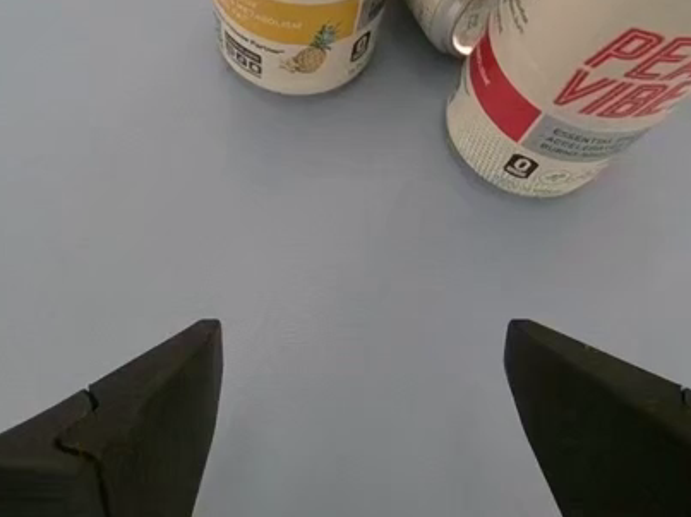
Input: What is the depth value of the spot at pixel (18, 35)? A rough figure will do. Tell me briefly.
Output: Roughly 8 inches from the viewpoint.
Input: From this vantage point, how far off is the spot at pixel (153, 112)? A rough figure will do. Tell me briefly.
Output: 8 inches, roughly.
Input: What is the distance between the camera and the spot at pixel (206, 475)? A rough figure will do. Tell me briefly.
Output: Roughly 6 inches from the viewpoint.
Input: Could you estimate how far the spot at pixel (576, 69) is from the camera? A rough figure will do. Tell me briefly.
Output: Close to 5 inches.
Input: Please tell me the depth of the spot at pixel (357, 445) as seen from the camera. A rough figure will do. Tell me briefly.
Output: Depth: 7 inches.
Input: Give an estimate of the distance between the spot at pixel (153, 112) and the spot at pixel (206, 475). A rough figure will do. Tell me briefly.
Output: They're about 5 inches apart.
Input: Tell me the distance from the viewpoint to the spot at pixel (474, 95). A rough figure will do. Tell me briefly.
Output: 7 inches or so.
